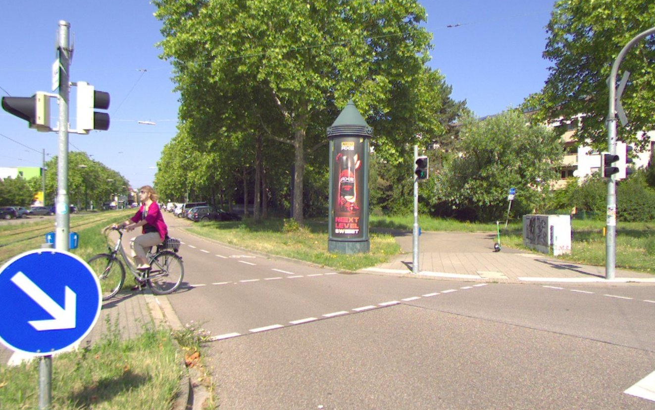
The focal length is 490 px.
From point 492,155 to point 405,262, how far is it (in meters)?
25.8

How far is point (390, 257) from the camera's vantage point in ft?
56.5

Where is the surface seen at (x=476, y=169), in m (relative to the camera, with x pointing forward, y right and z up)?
(37.85, 11.32, 2.61)

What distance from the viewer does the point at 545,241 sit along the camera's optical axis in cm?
1884

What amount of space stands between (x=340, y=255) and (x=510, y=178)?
26118 millimetres

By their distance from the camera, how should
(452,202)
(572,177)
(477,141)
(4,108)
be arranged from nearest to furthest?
1. (4,108)
2. (477,141)
3. (452,202)
4. (572,177)

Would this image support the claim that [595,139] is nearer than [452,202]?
Yes

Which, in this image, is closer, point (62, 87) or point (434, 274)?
point (62, 87)

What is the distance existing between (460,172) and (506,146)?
155 inches

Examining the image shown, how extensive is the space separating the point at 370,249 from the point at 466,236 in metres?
11.7

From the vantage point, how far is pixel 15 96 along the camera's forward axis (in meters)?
5.73

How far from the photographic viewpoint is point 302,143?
80.5ft

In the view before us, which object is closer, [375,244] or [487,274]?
[487,274]

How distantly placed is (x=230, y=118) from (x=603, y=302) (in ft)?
66.9

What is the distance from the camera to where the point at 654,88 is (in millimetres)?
17937

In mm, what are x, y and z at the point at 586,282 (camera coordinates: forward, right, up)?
(10949, 5667, -1639)

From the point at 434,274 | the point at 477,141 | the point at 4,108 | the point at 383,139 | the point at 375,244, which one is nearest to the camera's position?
the point at 4,108

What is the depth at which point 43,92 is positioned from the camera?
5901mm

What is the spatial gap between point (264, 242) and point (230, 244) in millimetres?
1405

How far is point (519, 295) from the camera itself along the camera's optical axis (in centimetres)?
917

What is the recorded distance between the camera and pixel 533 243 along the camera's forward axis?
20083 millimetres

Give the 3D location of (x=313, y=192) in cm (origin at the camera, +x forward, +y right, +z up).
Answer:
(5306, -150, 126)

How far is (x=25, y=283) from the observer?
335 inches
